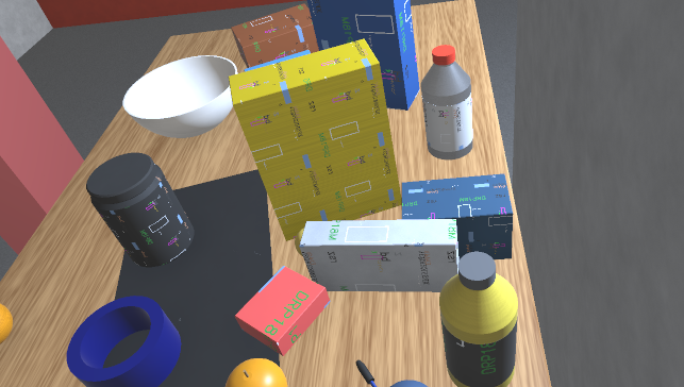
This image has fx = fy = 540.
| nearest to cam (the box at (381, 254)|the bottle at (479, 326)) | bottle |
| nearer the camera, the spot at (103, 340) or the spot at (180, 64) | spot at (103, 340) |
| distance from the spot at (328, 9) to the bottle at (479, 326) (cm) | 55.5 |
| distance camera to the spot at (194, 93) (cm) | 101.2 |
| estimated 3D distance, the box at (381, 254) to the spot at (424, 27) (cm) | 66.1 |
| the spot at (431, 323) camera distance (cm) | 58.0 |
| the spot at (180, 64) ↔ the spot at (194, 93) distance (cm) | 5.6 |
